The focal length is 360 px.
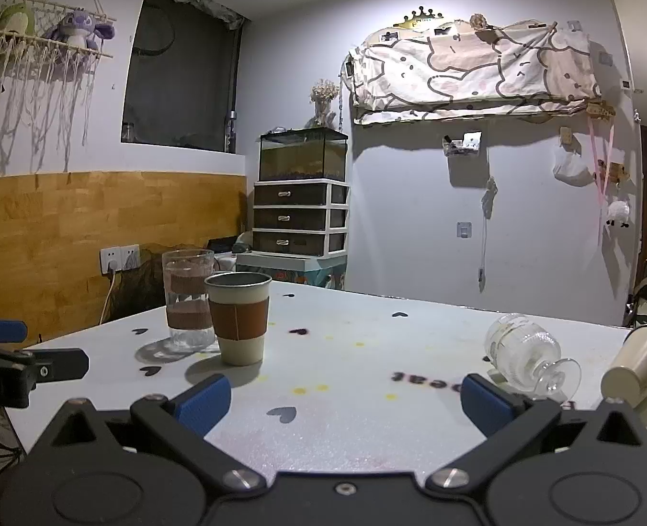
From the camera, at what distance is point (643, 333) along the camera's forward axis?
0.288 meters

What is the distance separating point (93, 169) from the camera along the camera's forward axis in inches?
39.41

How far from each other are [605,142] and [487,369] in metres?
1.054

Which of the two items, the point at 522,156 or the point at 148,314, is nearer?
the point at 148,314

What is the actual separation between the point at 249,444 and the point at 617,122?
1.379 meters

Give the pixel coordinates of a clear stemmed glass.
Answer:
(526, 356)

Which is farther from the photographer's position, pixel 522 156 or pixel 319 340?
pixel 522 156

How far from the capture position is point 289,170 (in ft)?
4.402

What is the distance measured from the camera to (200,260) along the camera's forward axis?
46.4 cm

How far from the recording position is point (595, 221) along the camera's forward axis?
952 millimetres

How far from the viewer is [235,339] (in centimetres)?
40.8

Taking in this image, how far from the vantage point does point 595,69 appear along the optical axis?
2.766ft

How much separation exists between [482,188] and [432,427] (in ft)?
3.524

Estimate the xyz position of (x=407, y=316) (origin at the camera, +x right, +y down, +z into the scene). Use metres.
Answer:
(0.151, 0.095, 0.620)

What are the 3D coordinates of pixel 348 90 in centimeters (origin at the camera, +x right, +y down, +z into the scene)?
(9.3, -72.2, 136.4)

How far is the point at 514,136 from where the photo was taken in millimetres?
1072

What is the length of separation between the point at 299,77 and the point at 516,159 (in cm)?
100.3

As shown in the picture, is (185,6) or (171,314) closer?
(171,314)

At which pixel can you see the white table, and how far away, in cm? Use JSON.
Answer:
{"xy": [365, 354], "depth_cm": 46.1}

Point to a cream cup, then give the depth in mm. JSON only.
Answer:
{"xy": [638, 367], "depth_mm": 246}
